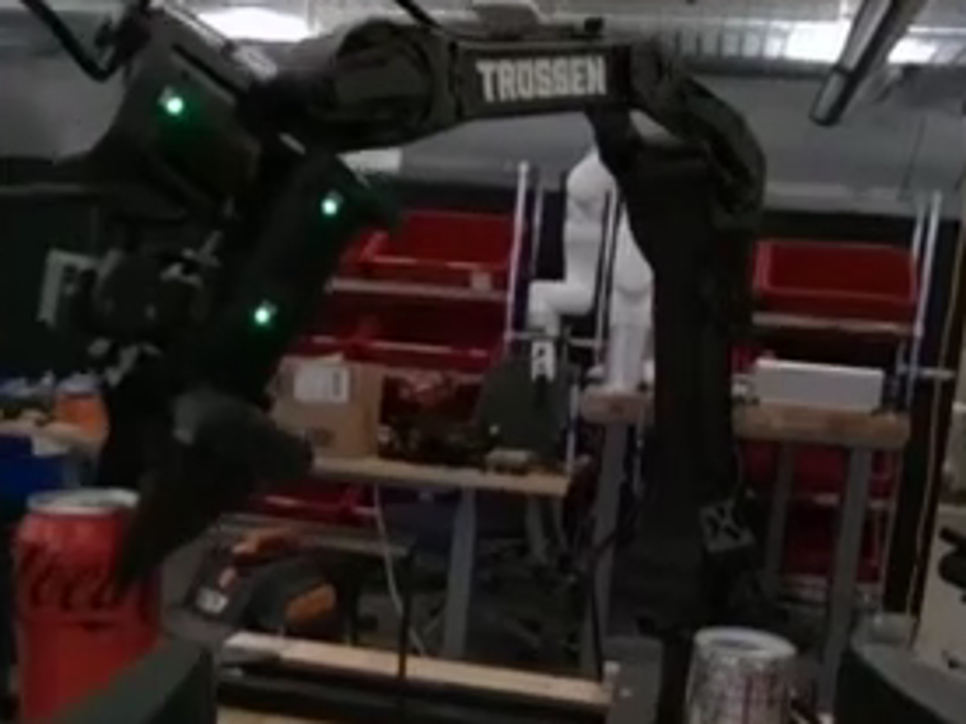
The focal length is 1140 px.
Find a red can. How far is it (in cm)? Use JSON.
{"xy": [82, 620], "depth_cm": 51.8}
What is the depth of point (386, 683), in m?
0.86
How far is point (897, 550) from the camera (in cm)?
345.1
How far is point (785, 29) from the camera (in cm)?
463.5
